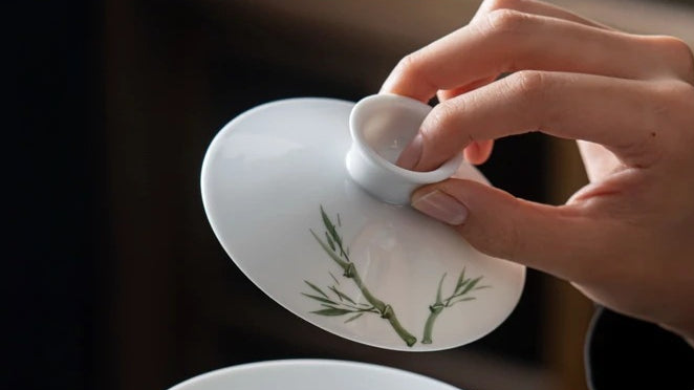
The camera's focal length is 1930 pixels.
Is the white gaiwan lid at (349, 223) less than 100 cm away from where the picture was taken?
yes
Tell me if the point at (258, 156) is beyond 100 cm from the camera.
no
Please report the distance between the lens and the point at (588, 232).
55.8 cm
